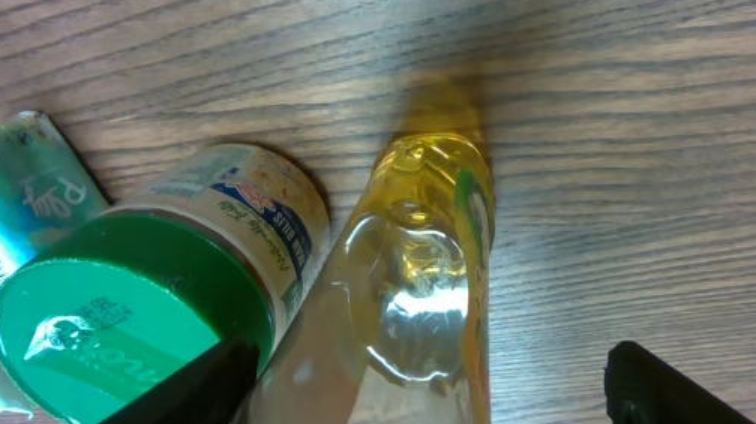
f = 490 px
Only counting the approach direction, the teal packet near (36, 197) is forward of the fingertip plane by 8.1 cm.
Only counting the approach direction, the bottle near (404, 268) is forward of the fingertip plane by 1.7 cm.
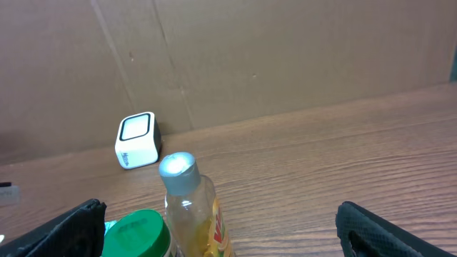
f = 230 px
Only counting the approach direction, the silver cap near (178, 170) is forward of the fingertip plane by 8.0 cm.
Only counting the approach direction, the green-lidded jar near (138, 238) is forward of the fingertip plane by 9.3 cm.
